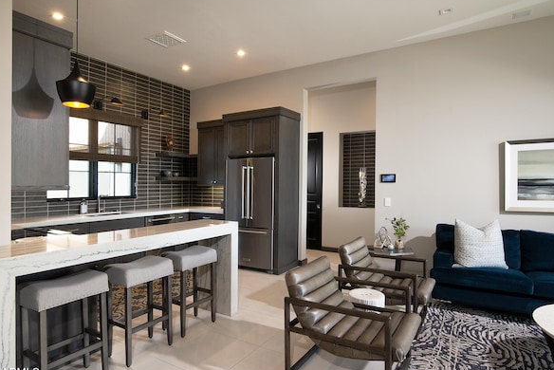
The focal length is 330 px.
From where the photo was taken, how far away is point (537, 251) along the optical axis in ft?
12.4

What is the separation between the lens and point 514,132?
13.8 feet

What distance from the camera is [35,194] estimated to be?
4555 mm

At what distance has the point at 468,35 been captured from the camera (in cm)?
446

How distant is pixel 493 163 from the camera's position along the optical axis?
431cm

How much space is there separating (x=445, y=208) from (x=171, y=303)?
12.1 feet

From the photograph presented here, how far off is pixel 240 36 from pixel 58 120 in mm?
2739

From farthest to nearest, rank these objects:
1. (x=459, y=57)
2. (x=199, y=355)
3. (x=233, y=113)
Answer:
(x=233, y=113) > (x=459, y=57) > (x=199, y=355)

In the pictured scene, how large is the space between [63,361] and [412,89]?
4980 mm

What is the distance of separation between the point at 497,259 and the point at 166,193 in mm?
5501

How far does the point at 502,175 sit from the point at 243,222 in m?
3.72

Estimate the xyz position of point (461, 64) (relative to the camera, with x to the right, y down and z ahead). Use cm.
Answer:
(247, -161, 450)

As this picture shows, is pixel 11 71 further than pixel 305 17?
No

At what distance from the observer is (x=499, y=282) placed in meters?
3.47

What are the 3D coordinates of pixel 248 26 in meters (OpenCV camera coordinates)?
(-0.37, -2.03, 4.27)

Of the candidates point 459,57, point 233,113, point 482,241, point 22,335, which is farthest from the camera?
point 233,113

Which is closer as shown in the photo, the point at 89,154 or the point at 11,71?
the point at 11,71

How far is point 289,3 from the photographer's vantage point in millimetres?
3735

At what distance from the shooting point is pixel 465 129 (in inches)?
176

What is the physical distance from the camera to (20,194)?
4.33 metres

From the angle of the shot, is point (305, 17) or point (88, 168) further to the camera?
point (88, 168)

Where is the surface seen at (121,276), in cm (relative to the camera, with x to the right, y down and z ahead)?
(-122, 72, 259)

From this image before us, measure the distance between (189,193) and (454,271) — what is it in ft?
17.0
